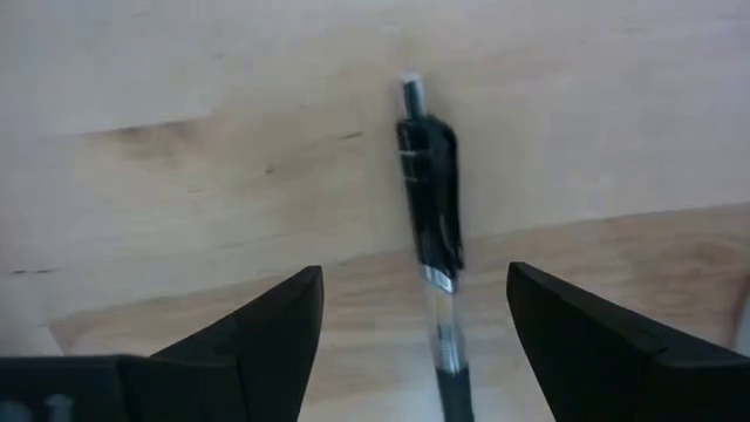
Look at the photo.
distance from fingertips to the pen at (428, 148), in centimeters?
3.8 centimeters
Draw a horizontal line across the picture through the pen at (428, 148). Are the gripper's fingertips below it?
yes
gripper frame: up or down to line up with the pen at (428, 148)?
up
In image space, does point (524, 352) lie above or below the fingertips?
below
